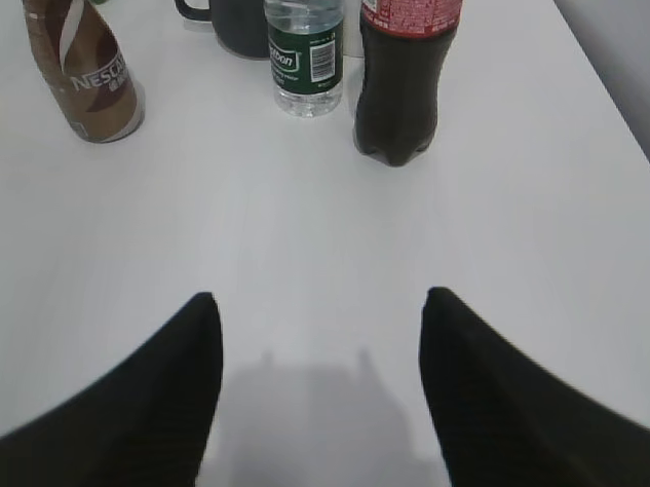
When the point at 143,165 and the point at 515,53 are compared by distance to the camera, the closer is the point at 143,165.
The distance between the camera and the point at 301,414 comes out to 27.5 cm.
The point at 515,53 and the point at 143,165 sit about 33.6 cm from each other.
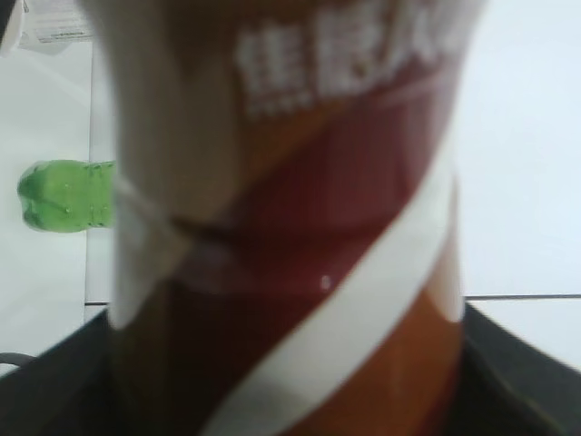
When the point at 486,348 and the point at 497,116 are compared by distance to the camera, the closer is the point at 486,348.
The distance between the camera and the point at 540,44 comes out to 45.4 cm.
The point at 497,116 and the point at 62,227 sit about 42.3 cm from each other.
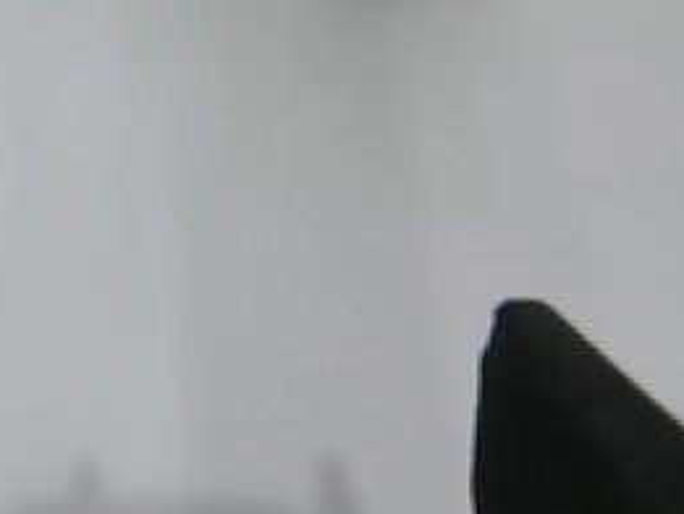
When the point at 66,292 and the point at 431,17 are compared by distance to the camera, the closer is the point at 66,292.
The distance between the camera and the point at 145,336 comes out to 31.1 cm.
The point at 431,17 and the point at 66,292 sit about 13.3 cm from each other.
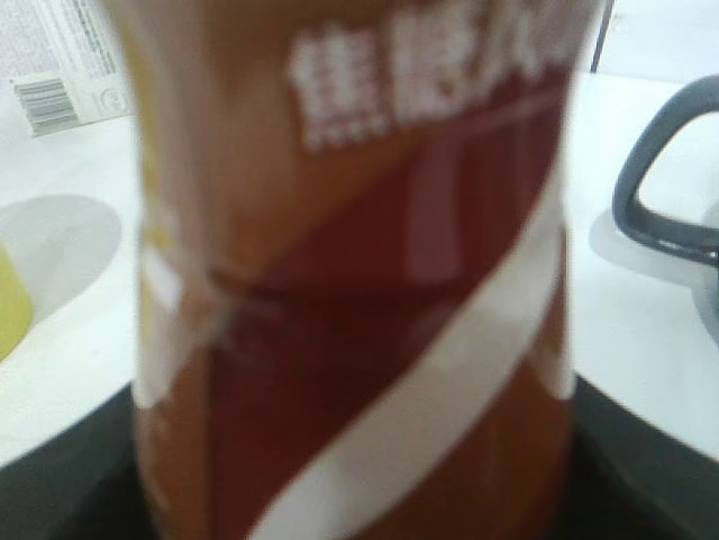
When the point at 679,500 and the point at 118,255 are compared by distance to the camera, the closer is the point at 679,500.
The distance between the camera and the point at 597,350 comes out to 13.7 cm.
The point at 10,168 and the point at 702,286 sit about 24.6 cm from each other.
